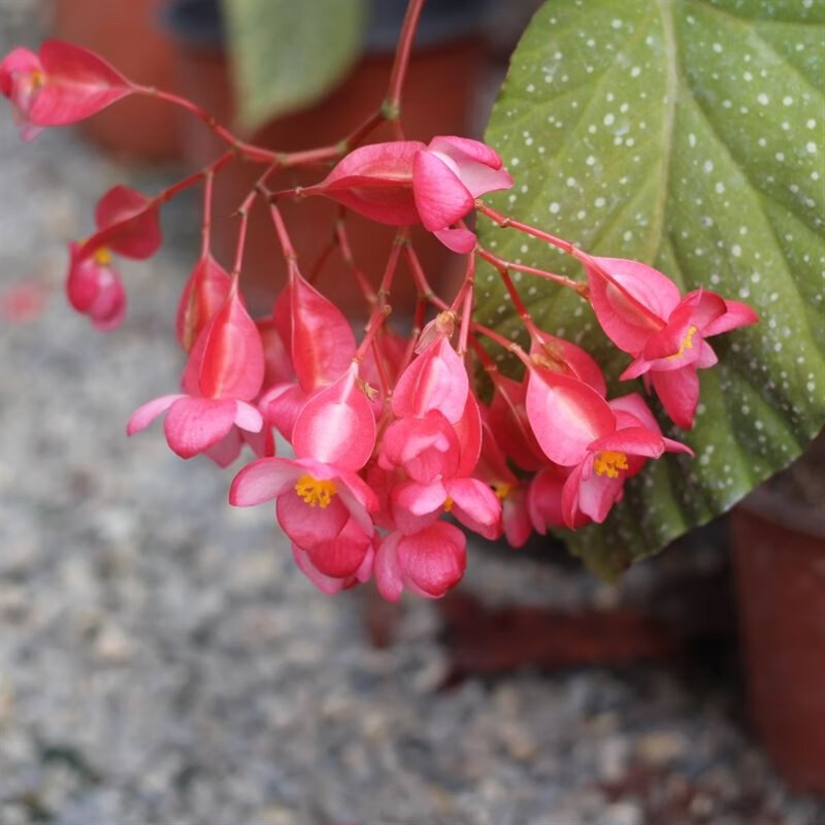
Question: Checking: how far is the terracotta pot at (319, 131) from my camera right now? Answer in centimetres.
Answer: 78.4 centimetres

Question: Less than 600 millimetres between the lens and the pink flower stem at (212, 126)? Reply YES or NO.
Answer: YES

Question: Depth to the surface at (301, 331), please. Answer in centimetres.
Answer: 35.7 centimetres

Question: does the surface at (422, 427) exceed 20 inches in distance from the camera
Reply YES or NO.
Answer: NO

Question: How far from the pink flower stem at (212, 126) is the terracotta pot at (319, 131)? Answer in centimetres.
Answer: 40.8 centimetres

